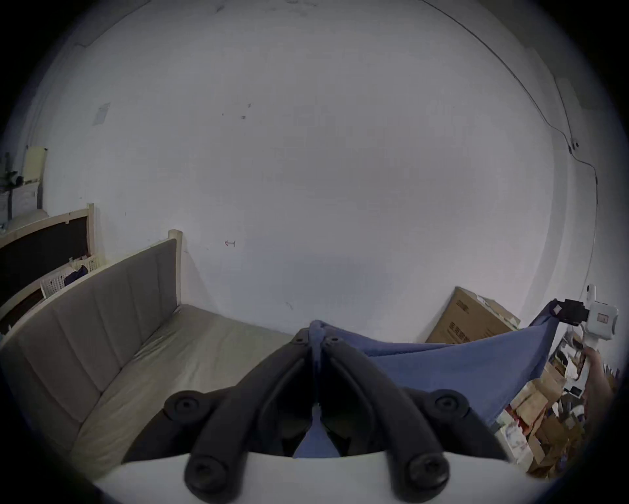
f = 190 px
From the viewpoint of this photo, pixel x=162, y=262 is 23.9 in away.
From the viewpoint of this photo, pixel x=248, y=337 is 30.6 in away.
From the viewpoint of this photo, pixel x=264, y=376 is 2.5 in away.
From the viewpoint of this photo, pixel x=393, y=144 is 26.3 in away.
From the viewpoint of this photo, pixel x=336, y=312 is 34.8 in away.
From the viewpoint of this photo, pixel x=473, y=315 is 28.4 in away.
